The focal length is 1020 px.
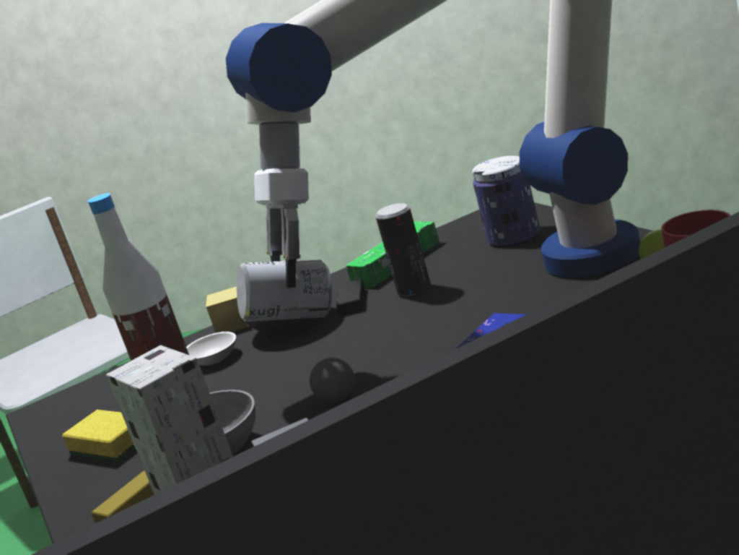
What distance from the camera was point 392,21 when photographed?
4.183 ft

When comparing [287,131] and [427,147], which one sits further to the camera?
[427,147]

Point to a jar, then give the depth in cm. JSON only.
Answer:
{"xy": [505, 202], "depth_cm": 158.0}

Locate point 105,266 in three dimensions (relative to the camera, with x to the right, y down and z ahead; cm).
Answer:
(-34.6, -1.5, 133.4)

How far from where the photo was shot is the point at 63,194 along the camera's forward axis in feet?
13.083

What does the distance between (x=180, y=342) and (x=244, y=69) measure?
15.06 inches

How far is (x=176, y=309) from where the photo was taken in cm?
411.8

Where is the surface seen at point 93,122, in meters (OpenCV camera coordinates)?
(-1.044, -0.585, 3.858)

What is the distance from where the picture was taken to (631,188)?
3.697 meters

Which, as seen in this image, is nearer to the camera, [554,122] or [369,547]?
[369,547]

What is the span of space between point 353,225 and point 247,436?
8.891 ft

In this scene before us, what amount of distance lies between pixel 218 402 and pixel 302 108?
1.244 ft

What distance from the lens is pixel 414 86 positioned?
3.654 m

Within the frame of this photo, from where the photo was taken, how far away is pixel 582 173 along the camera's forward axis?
1.367 meters

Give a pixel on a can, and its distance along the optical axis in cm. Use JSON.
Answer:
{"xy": [403, 250], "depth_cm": 149.9}

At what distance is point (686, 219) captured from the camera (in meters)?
1.264

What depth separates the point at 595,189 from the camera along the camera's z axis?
1.380 metres

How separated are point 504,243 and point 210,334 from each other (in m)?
0.480

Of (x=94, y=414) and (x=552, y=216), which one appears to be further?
(x=552, y=216)
